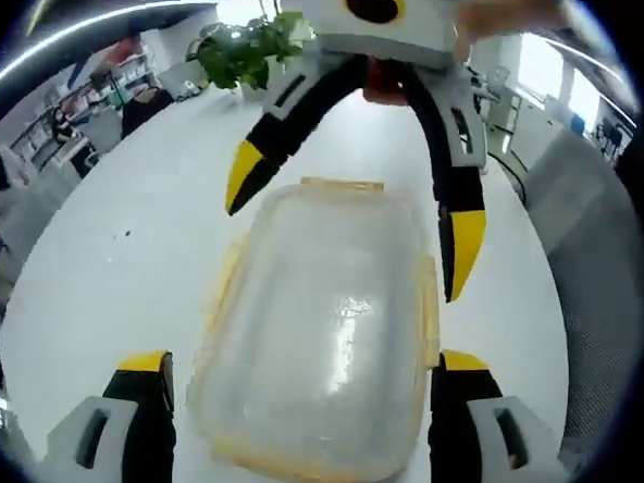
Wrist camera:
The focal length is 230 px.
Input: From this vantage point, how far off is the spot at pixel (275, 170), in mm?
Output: 139 mm
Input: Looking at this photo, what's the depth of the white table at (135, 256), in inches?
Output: 8.9 in
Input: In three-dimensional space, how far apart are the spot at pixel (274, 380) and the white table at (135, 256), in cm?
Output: 23.9 cm
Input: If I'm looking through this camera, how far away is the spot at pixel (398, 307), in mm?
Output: 176 mm
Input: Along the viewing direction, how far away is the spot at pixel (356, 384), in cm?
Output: 13.9 cm
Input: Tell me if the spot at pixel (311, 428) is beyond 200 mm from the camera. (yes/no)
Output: No
